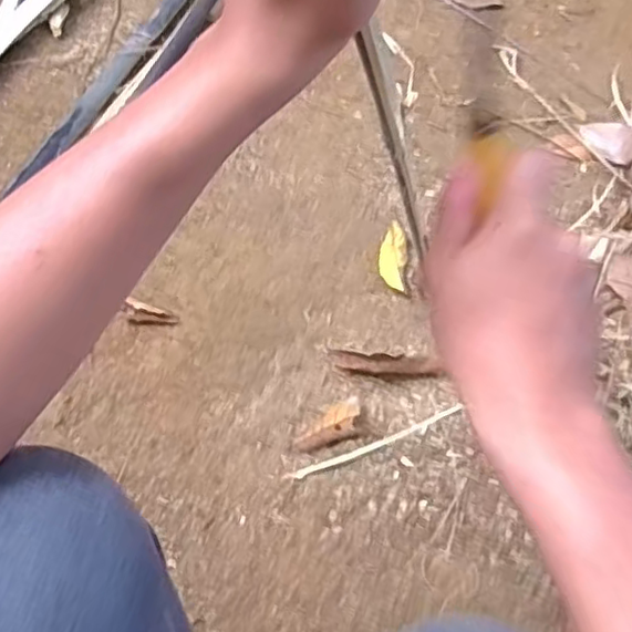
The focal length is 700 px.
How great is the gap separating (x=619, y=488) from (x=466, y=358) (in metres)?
0.078

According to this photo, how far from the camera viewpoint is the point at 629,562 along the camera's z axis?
323 millimetres

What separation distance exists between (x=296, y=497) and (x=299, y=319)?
215 mm

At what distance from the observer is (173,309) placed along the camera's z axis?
2.861 ft

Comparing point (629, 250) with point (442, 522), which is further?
point (629, 250)

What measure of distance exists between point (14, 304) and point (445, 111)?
99.6 centimetres

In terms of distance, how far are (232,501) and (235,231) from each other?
0.349 m

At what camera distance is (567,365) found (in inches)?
14.13

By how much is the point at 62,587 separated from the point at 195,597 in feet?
1.628

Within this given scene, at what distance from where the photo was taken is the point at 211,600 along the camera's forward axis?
29.01 inches

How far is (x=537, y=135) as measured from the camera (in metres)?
1.143

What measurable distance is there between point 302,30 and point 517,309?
6.97 inches

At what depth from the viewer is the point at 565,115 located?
1184 mm

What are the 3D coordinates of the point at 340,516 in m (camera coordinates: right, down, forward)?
(0.017, 0.206, 0.806)

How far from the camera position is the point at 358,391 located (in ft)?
2.895

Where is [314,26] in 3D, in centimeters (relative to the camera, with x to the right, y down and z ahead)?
(0.0, -10.6, 24.9)

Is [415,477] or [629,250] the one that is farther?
[629,250]

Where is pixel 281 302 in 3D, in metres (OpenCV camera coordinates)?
(-0.048, -0.020, 0.909)

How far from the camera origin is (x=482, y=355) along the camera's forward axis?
364mm

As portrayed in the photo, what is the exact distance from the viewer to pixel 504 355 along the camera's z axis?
359 mm

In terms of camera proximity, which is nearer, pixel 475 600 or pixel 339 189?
pixel 475 600
